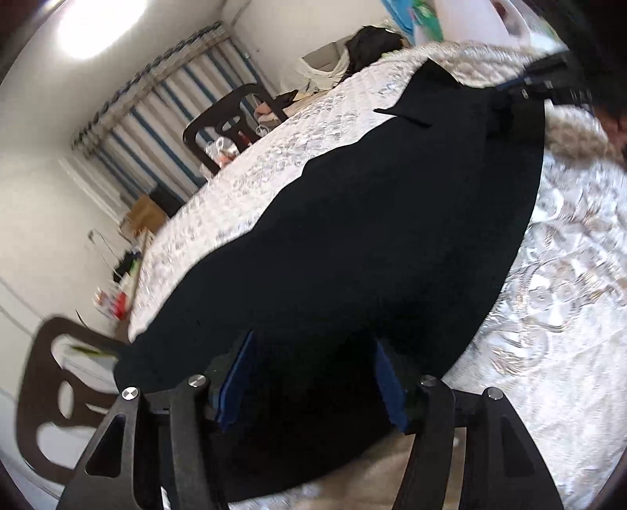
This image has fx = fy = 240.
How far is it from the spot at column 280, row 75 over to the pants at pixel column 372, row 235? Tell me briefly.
Close to 3834 mm.
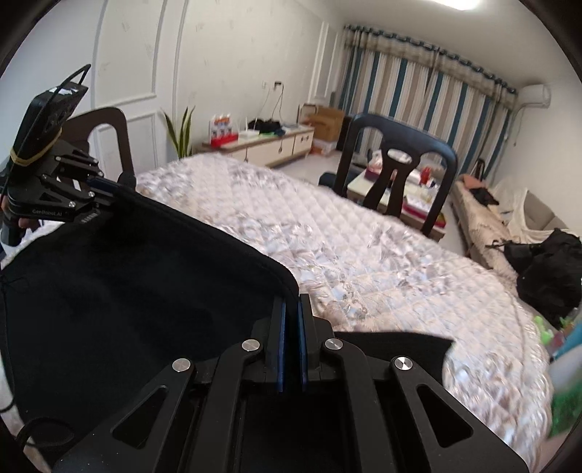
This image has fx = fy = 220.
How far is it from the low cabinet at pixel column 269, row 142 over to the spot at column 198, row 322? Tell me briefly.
Close to 2003 mm.
